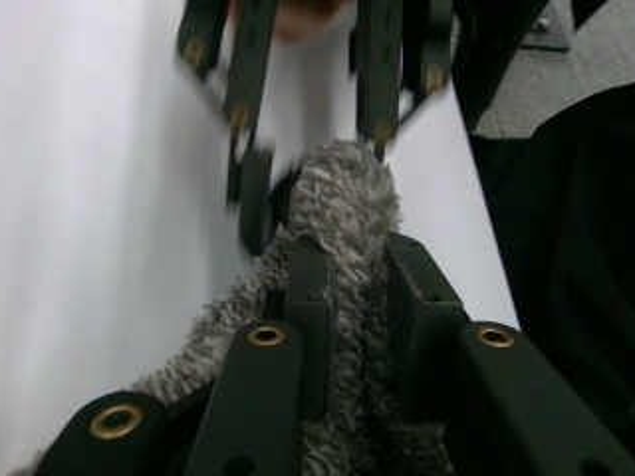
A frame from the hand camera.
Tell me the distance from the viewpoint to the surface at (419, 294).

Somewhere near 0.078 meters.

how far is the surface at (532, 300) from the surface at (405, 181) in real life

About 0.133 meters, straight-line.

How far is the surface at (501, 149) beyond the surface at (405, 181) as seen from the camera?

About 0.162 meters further away.

